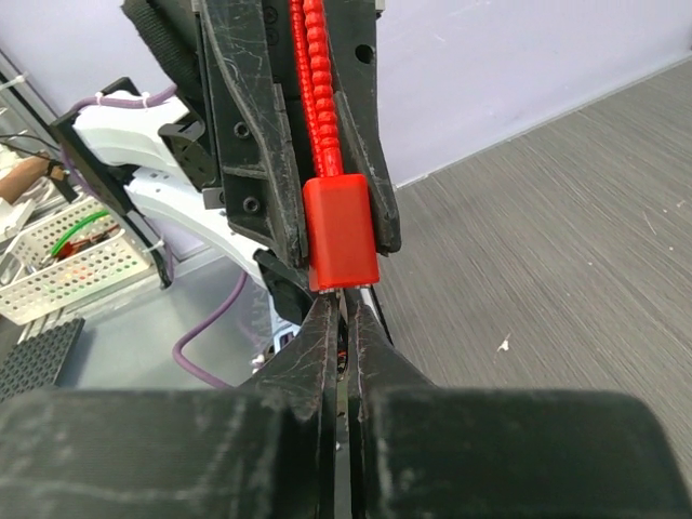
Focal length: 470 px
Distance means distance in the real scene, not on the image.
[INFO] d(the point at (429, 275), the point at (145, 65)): 17.7in
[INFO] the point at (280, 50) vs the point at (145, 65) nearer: the point at (280, 50)
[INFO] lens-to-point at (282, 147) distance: 5.6in
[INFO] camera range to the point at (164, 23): 9.7in
